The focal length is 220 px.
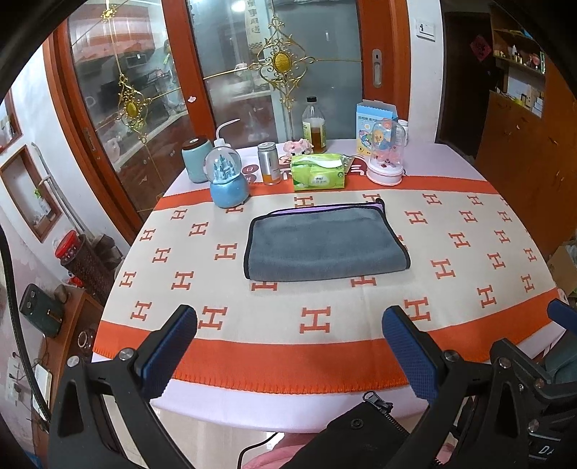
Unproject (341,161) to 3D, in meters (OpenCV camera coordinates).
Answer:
(0.137, -0.208, 0.521)

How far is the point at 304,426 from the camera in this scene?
224 millimetres

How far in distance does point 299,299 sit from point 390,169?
0.427m

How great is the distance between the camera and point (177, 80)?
25.56 inches

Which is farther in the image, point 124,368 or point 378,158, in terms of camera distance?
point 378,158

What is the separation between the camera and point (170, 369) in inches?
3.01

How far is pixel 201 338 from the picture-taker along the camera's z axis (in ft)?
1.083

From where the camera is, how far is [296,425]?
0.745 ft

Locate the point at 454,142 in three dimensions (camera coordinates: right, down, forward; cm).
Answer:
(254.0, -154.8, 238.3)

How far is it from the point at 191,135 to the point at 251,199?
23.38 inches

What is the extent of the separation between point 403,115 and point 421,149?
0.514 ft

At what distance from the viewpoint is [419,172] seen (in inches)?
23.11

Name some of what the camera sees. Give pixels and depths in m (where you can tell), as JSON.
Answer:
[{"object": "orange-and-cream H-pattern cloth", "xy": [317, 321], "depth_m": 0.332}, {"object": "metal can", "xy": [269, 162], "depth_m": 0.565}, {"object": "blue snow globe", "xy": [229, 180], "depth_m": 0.511}, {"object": "blue box", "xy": [375, 119]}, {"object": "green tissue pack", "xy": [317, 173], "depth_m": 0.525}, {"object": "pink dome toy", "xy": [386, 155], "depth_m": 0.511}]

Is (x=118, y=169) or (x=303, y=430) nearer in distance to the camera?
(x=303, y=430)

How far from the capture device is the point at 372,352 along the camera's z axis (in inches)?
11.17

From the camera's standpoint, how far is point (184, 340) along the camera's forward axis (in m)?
0.095

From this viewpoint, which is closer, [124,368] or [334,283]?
[124,368]

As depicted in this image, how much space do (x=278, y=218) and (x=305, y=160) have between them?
0.583 feet
